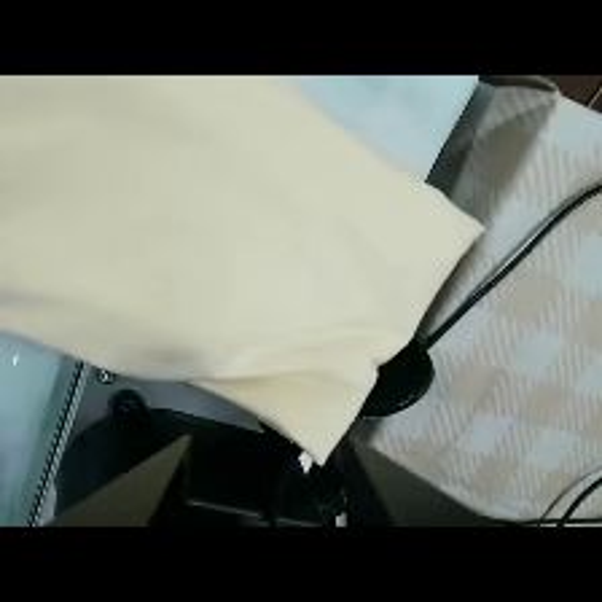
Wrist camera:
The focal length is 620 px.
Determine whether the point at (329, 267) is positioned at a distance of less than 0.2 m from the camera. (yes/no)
no
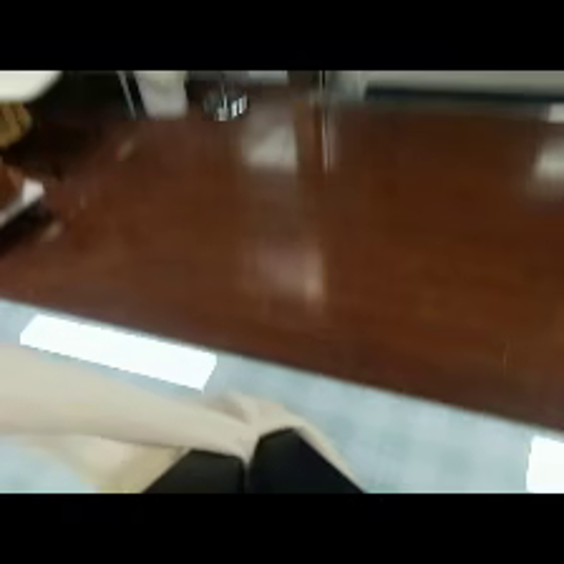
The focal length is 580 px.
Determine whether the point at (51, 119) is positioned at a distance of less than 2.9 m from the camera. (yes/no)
yes
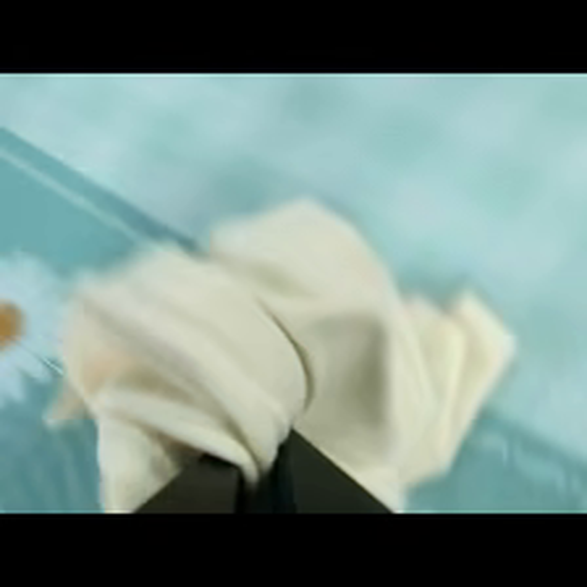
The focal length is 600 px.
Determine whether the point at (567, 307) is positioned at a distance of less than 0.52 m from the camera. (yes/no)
yes
